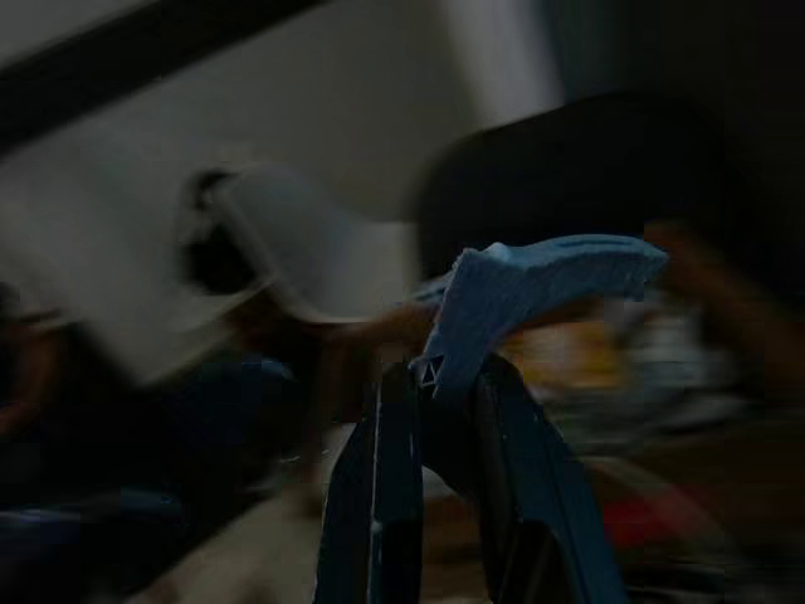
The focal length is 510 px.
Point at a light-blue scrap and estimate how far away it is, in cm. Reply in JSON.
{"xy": [540, 282], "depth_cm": 9.0}
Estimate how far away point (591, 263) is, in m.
0.094
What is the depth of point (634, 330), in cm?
47.9
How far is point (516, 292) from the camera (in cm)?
8.9
